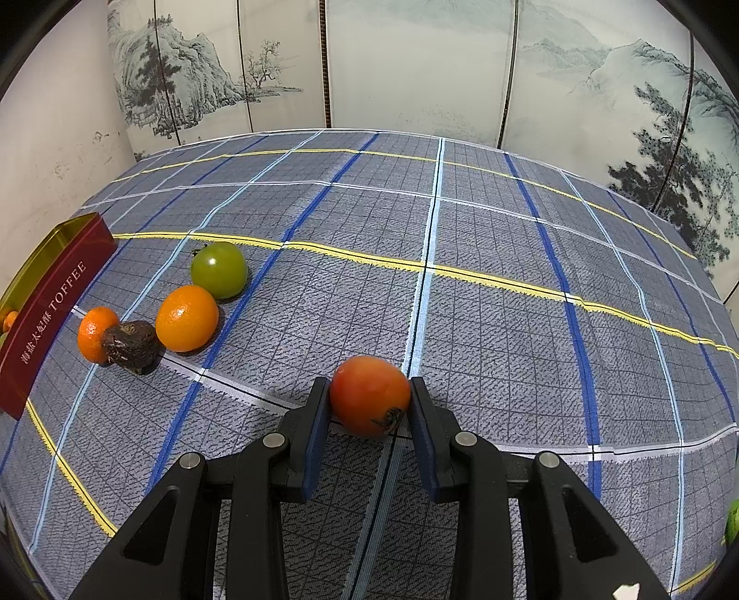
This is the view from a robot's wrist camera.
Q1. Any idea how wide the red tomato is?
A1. Approx. 1.2 inches.

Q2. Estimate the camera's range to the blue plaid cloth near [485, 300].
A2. Approx. 6.4 inches.

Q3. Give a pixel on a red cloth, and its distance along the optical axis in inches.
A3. Not in view.

